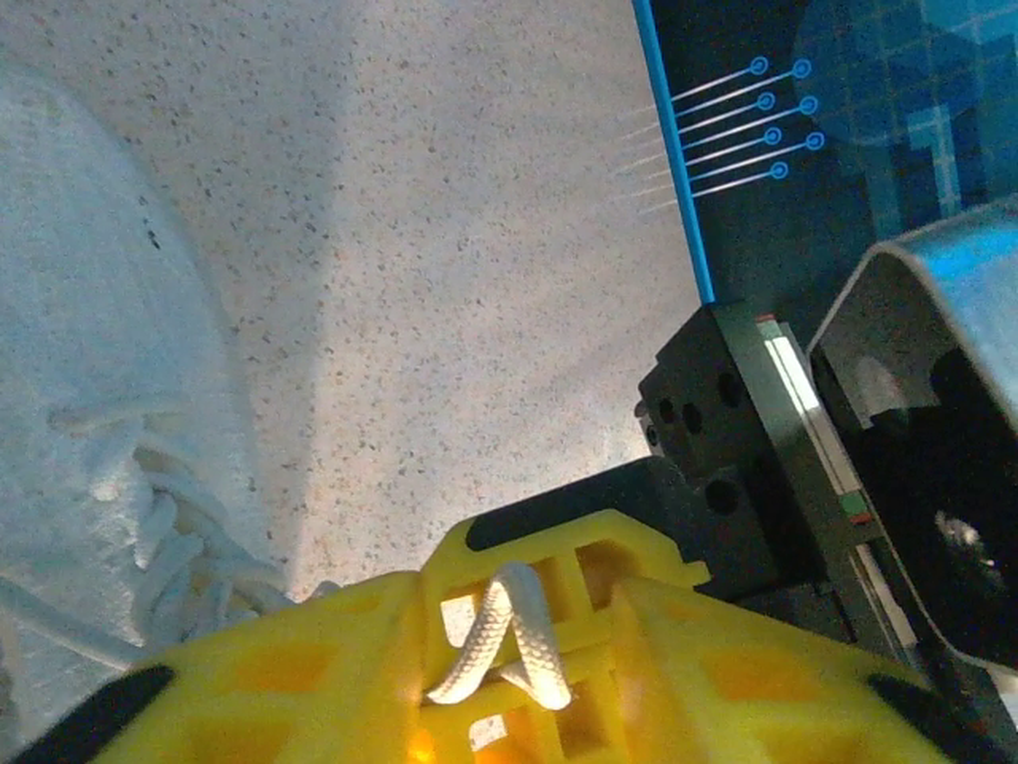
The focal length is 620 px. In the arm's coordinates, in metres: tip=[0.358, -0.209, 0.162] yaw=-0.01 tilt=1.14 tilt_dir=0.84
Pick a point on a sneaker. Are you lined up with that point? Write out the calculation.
Sneaker: pixel (129, 497)
Where the gripper would land if lowered straight down: (517, 608)
Gap right in the picture: about -0.015 m
Gap up in the picture: about 0.020 m
Picture right, in the arm's axes = (cos(yaw), sin(yaw)) = (cos(-0.01), sin(-0.01)) = (1.000, -0.010)
Picture up, in the arm's axes = (-sin(yaw), cos(yaw)) = (0.010, 1.000)
Move = gap right * picture right + gap up * picture up = -0.015 * (1.000, -0.010) + 0.020 * (0.010, 1.000) = (-0.015, 0.020) m
New position = tip + move = (0.358, -0.209) + (-0.015, 0.020) = (0.343, -0.189) m
Distance to move = sqrt((-0.015)^2 + 0.020^2) = 0.025 m
Lined up (within 0.02 m)? 0.025 >= 0.02, so no
